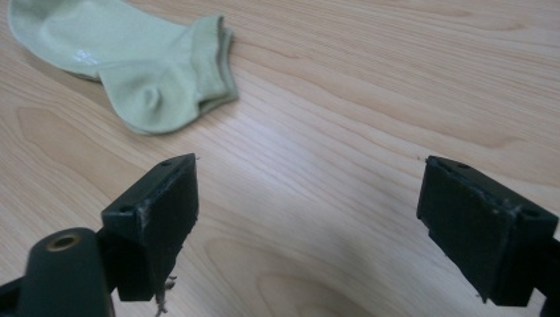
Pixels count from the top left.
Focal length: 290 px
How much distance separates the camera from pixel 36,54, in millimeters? Somewhere near 210 mm.
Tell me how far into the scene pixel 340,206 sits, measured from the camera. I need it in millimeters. Looks like 141 mm.
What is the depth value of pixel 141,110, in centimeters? Approximately 16.7 cm.
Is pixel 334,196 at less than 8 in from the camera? Yes
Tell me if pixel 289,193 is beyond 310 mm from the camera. No
